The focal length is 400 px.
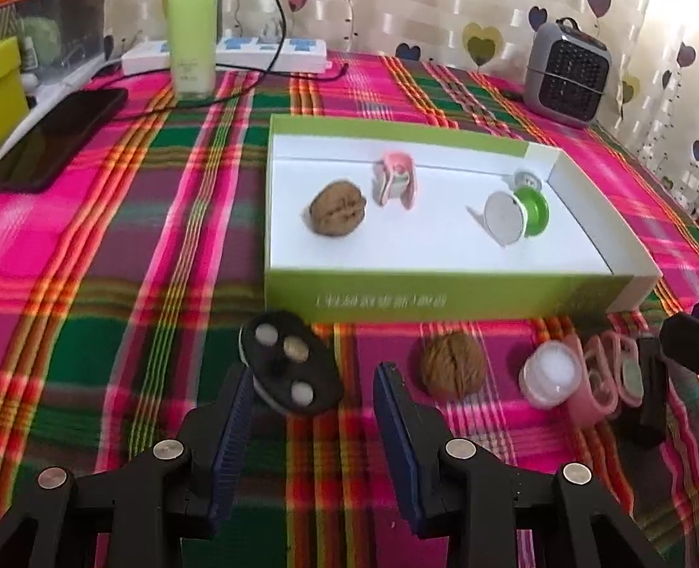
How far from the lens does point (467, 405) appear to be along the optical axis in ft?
0.535

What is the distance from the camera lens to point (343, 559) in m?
0.114

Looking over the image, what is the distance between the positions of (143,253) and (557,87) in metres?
0.499

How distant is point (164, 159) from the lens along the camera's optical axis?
0.255 metres

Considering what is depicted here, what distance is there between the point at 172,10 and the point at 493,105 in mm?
381

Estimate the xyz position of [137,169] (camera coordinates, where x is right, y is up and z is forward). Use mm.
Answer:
(-148, 81, 243)

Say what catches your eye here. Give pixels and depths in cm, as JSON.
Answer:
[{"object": "plaid cloth", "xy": [68, 324], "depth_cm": 15.5}, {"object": "green-and-white spool", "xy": [516, 218], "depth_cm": 22.1}, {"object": "green bottle", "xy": [192, 21], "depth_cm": 27.6}, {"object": "small white jar", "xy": [549, 372], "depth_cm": 15.8}, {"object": "walnut", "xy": [337, 216], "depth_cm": 20.3}, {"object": "pink clip", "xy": [397, 179], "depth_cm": 24.8}]

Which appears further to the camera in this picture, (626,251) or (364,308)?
(626,251)

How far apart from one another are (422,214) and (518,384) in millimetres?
122

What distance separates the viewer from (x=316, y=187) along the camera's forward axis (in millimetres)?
249

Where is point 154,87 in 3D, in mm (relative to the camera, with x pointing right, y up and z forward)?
(-205, 211, 350)

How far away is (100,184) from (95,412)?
16.9cm

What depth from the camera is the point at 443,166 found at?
0.943 ft

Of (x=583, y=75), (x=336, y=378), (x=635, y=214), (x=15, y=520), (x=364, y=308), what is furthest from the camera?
(x=583, y=75)

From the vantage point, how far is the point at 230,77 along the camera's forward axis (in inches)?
15.12

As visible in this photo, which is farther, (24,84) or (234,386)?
(24,84)

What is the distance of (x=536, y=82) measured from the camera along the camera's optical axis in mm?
422

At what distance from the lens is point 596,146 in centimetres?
43.0
